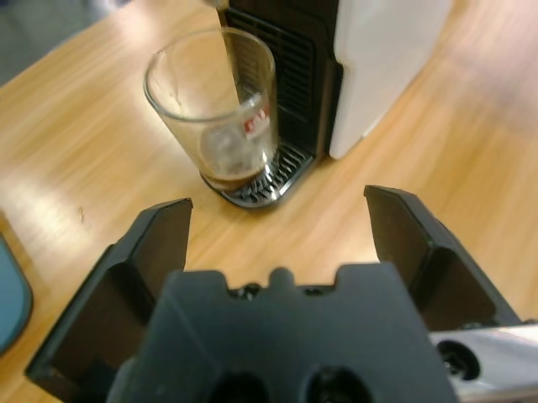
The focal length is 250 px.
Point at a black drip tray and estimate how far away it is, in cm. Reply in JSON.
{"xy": [290, 163], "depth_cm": 21.2}
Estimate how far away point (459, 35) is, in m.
0.305
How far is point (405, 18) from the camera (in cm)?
16.1
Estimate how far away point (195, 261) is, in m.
0.208
